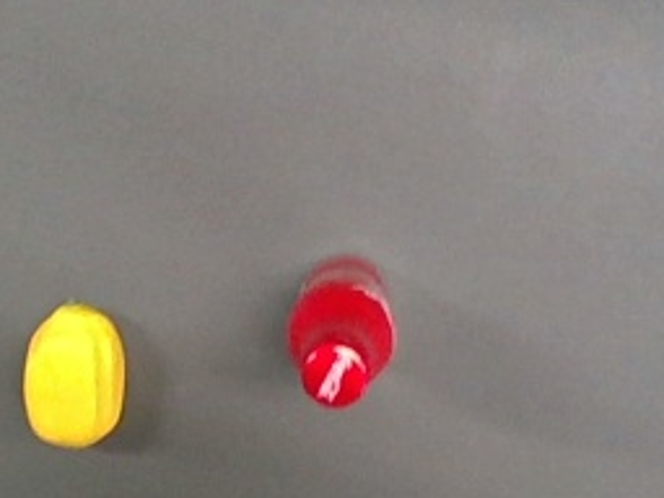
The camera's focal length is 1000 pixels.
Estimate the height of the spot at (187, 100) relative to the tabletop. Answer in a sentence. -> It's 0.0 centimeters up.
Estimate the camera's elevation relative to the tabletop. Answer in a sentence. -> It's 56.7 centimeters up.
